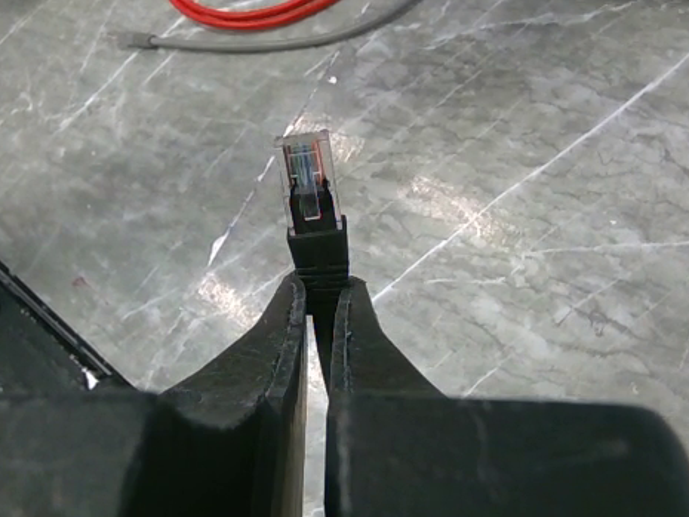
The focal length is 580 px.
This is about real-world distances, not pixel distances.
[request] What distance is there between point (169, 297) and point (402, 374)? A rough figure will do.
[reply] 14 inches
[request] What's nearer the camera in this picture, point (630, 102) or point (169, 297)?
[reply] point (630, 102)
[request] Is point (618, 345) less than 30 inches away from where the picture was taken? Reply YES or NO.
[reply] YES
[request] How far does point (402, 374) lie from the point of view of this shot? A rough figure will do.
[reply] 3 inches
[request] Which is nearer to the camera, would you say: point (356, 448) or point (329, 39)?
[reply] point (356, 448)
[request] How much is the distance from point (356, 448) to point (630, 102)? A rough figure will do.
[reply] 14 inches
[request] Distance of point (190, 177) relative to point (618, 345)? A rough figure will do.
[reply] 12 inches
